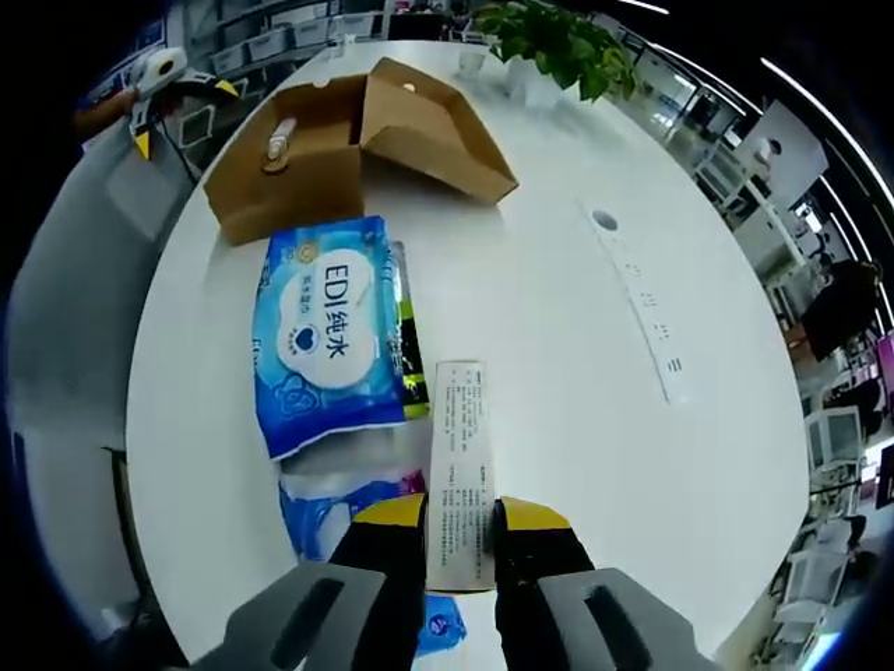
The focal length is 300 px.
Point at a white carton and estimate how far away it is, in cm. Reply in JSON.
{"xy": [461, 478], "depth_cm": 11.5}
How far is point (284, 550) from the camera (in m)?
0.154
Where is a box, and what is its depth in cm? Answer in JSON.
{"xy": [370, 125], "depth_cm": 20.7}
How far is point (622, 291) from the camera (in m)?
0.296
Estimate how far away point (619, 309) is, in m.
0.284
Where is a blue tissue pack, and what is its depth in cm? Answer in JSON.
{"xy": [327, 320], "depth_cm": 18.8}
